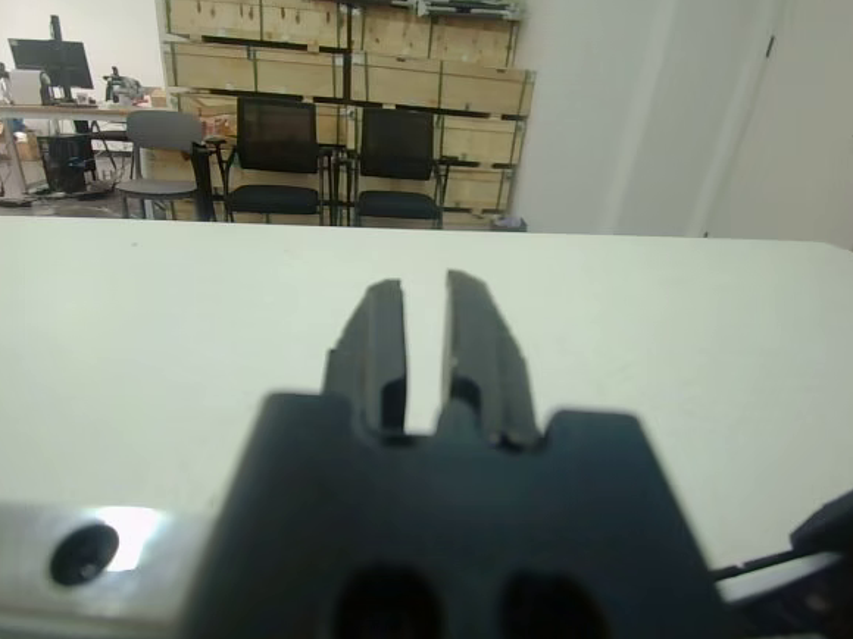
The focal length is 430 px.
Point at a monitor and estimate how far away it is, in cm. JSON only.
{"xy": [34, 55], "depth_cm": 289.7}
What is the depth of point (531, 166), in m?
2.61
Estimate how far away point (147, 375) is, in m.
0.28
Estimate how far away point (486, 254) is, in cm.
55.4
